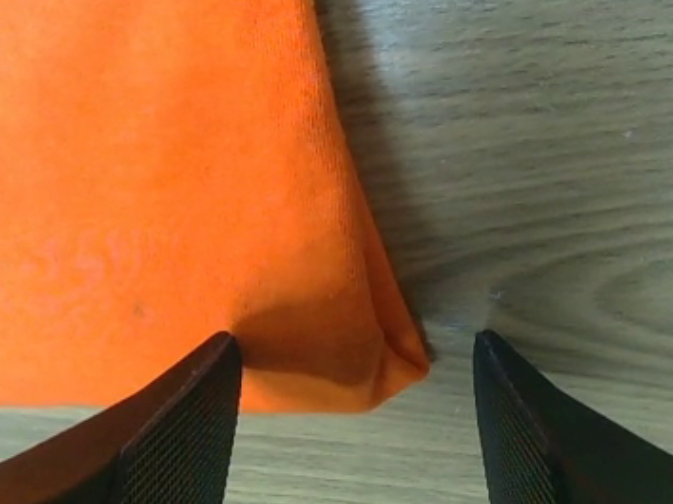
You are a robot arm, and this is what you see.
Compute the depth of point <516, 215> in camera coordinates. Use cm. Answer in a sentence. From where the picture was taken, point <516, 215> is about 13.1 cm away.
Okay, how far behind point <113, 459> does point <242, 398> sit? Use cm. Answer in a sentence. Along the optical axis, point <242, 398> is offset behind point <113, 459> by 7.5 cm.
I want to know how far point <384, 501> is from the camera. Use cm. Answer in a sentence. Measured from the camera, point <384, 501> is 18.7 cm away.
